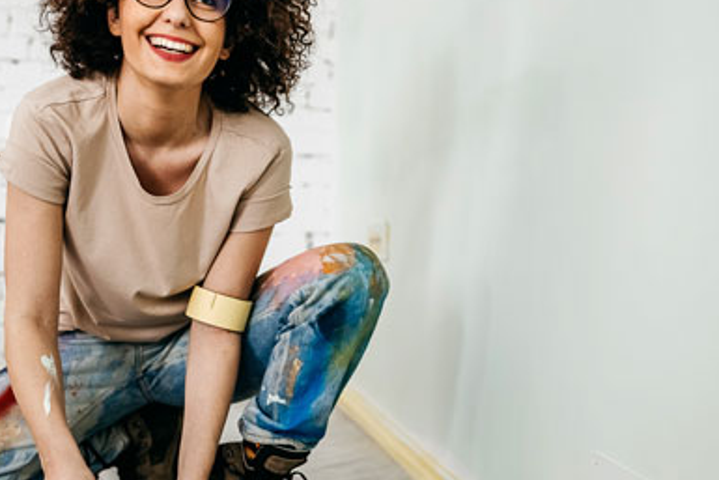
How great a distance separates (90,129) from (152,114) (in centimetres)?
8

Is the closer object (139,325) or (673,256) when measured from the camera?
(673,256)

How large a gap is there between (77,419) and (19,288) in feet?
0.83

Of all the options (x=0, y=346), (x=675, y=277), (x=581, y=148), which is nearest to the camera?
(x=675, y=277)

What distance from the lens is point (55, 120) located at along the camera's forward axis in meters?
1.17

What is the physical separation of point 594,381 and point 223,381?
0.50 meters

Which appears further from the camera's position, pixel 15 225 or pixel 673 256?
pixel 15 225

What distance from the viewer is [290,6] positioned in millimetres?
1362

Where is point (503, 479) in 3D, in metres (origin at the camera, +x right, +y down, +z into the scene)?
(0.22, 0.36, 1.34)

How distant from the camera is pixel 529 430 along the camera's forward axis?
4.12 ft

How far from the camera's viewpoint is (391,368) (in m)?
1.96

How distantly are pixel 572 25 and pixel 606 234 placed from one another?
287 millimetres

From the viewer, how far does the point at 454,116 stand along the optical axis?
1579mm

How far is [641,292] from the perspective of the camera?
0.99m

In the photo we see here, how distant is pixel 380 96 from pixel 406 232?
37 centimetres

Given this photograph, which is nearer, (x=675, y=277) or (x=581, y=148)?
(x=675, y=277)

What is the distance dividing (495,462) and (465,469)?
0.13 m

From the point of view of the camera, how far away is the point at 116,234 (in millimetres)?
1228

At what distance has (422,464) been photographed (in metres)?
1.66

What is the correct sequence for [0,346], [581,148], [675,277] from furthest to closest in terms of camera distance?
[0,346] → [581,148] → [675,277]

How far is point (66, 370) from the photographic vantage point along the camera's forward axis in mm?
1282

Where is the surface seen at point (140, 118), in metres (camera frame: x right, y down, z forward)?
(-0.28, -0.16, 1.22)

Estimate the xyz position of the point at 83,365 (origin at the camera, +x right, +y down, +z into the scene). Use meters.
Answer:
(-0.39, 0.18, 1.29)
